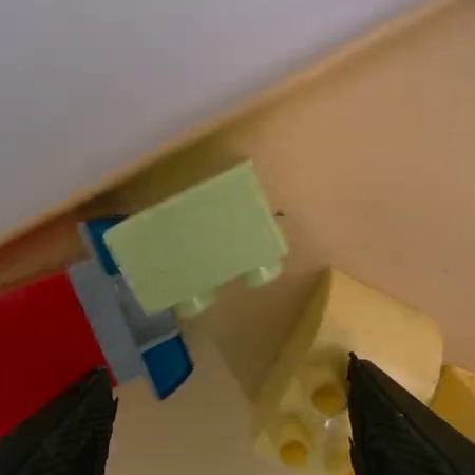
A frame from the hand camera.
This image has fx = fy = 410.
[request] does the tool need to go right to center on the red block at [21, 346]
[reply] No
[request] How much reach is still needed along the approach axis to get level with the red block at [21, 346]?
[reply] Approx. 6 millimeters
